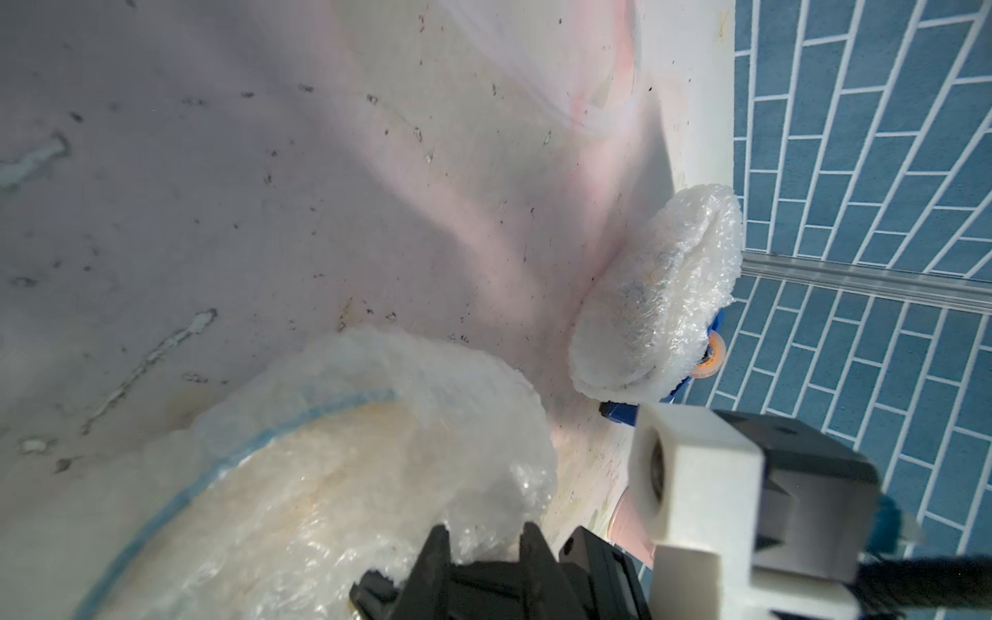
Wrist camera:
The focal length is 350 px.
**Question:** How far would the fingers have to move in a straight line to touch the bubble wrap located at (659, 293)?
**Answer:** approx. 7.9 in

